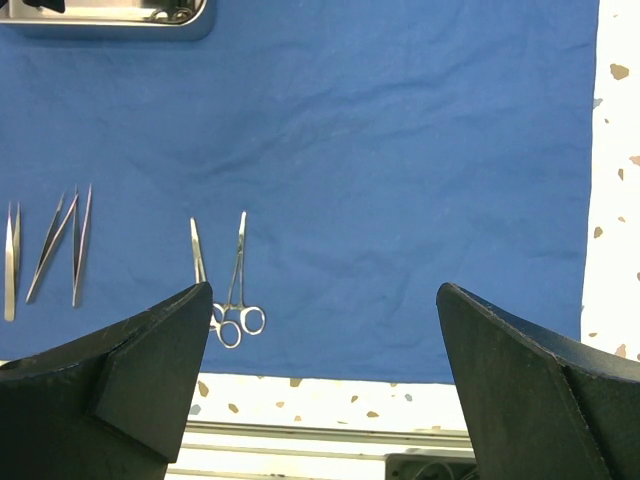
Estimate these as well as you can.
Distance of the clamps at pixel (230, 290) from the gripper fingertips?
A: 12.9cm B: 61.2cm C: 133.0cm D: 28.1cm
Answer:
D: 28.1cm
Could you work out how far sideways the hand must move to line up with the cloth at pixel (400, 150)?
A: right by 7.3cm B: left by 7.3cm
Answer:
A: right by 7.3cm
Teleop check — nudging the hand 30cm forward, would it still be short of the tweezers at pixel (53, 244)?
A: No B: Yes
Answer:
A: No
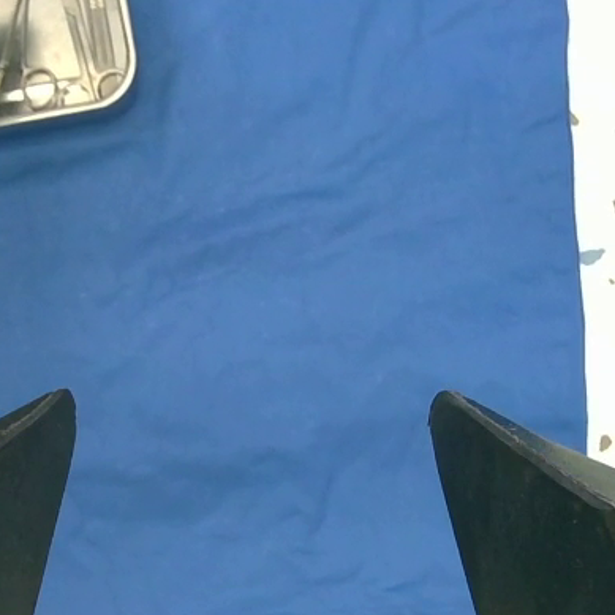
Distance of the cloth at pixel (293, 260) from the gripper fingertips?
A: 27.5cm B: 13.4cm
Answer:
A: 27.5cm
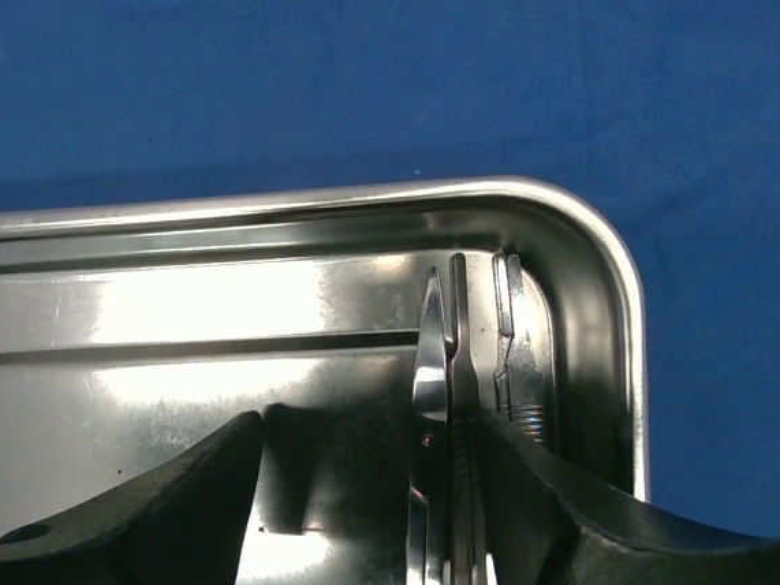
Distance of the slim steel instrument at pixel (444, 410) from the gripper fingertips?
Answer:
2.5cm
